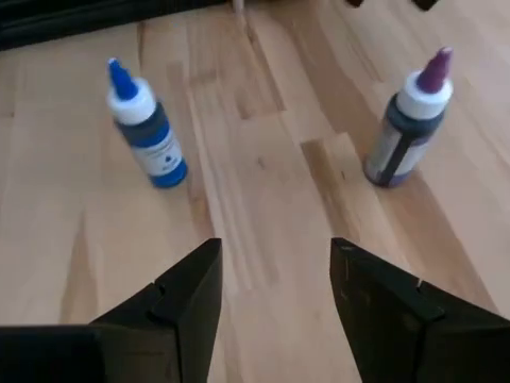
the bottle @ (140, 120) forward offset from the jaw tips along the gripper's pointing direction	12.7 cm
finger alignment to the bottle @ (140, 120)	7.9 cm to the left and 2.1 cm up
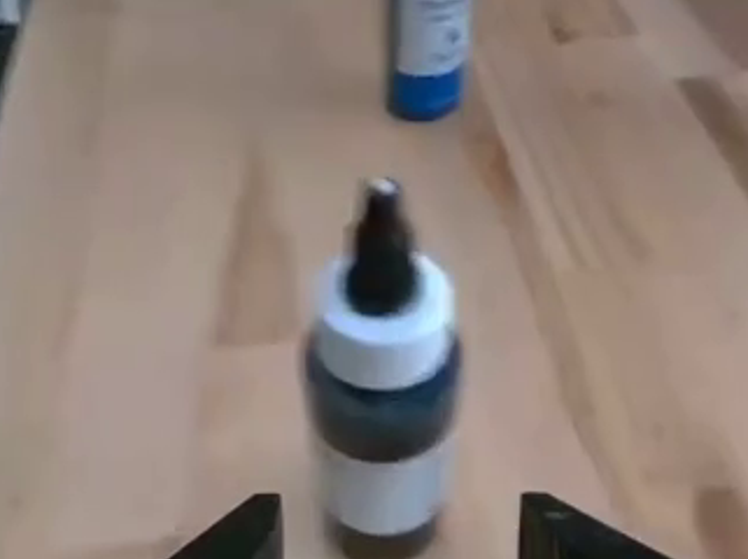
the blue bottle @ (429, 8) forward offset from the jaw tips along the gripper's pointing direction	23.2 cm
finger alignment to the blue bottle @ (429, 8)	2.5 cm to the right and 9.4 cm up
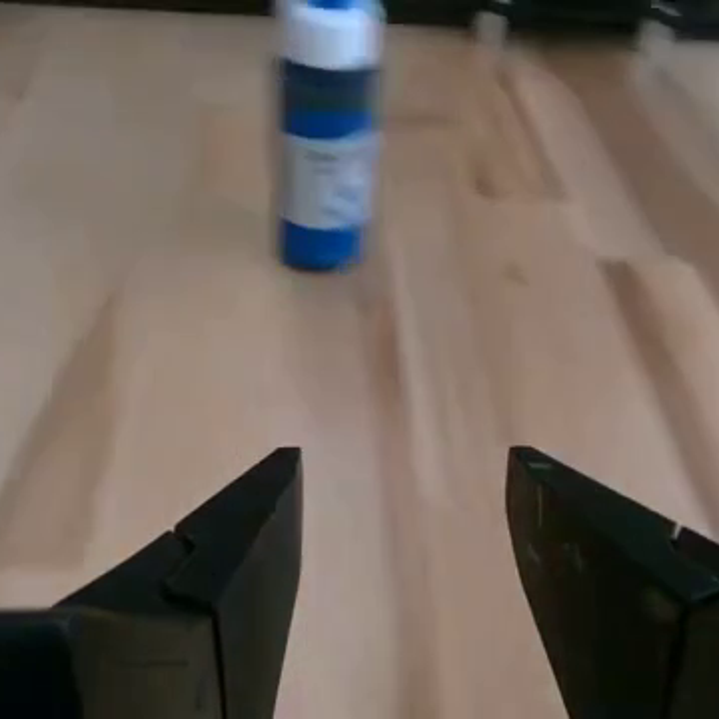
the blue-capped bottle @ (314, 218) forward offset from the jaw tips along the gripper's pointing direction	14.1 cm
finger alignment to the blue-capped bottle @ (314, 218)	2.4 cm to the left and 2.2 cm up
